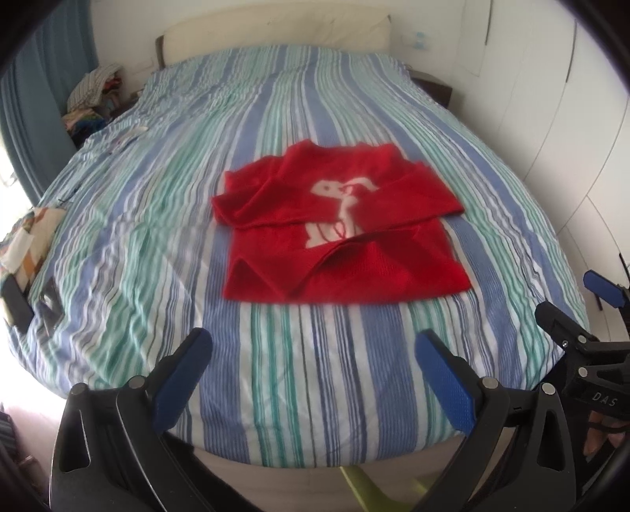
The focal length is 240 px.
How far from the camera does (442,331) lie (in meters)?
0.28

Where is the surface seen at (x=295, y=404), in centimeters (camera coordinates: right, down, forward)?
(-1.7, 15.6, 22.8)

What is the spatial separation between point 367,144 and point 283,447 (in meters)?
0.56

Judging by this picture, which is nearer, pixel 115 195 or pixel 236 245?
pixel 236 245

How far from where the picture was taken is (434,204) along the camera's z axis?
1.278ft

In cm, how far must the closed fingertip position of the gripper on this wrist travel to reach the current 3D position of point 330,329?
15.7

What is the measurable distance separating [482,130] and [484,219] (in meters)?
1.42

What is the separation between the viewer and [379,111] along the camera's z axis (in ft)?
2.16

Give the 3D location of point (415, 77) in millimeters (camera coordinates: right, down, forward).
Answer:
(695, -1207, 1157)

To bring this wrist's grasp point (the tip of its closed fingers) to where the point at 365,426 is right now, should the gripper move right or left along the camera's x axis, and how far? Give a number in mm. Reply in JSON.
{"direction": "right", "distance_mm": 59}

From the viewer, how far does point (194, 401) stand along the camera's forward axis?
22.1 cm

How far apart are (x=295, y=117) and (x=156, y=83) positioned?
135.5cm

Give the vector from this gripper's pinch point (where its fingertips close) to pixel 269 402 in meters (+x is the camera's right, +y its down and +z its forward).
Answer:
(-0.045, 0.120, 0.098)

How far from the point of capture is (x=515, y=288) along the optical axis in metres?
0.30

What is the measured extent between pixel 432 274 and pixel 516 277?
0.19m

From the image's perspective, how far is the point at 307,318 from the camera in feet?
0.94

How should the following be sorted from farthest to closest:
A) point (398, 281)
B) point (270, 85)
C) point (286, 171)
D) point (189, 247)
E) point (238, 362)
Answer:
point (270, 85) → point (286, 171) → point (189, 247) → point (398, 281) → point (238, 362)

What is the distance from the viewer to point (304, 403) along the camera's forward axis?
0.749 feet

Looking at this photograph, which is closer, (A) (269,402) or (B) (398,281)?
(A) (269,402)

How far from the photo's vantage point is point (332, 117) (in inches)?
23.51

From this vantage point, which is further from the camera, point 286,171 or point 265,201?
point 286,171

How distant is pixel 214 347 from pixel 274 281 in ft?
0.37

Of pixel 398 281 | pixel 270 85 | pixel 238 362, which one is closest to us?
pixel 238 362

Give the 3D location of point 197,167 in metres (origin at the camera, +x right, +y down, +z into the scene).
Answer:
(-0.258, -0.209, 0.479)

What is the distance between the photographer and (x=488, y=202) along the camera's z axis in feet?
1.36

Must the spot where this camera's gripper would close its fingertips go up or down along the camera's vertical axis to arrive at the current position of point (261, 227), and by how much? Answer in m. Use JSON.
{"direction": "up", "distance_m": 0.086}

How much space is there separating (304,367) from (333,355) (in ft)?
0.12
